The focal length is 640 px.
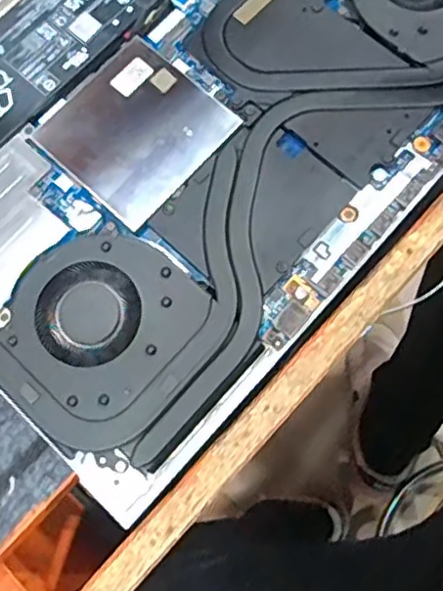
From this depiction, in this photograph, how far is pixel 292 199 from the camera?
1.004ft

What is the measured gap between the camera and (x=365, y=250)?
12.02 inches

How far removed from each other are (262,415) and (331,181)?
11.8cm

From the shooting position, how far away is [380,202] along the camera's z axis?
0.307 metres

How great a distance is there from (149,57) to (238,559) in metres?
0.428

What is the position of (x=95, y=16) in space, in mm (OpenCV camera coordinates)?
(-67, -150, 335)

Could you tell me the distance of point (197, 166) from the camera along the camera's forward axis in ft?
1.028

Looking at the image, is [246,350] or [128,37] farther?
[128,37]

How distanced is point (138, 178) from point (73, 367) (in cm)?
9.5

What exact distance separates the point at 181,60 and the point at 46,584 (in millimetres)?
283

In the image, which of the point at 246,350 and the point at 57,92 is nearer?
the point at 246,350

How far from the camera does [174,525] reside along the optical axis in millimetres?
306

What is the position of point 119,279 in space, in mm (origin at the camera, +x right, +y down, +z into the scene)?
(-48, -9, 303)

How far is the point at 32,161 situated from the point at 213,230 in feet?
0.323

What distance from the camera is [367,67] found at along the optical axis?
0.317 meters

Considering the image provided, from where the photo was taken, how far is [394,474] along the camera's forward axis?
0.899 metres

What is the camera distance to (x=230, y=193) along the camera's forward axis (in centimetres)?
30.8

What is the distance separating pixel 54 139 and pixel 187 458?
0.552ft

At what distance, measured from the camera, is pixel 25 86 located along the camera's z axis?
32.8 centimetres

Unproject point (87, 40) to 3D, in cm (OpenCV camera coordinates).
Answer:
(-7.1, -13.6, 33.2)
